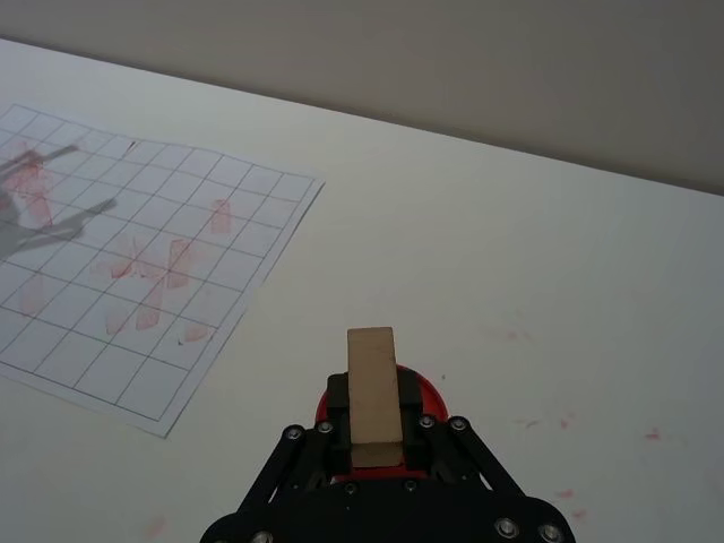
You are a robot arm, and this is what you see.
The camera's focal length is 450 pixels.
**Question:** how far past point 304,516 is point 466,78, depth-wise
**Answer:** 24.5 centimeters

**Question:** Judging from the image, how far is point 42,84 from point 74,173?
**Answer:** 13.7 centimeters

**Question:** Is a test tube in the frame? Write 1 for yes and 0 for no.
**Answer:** 0

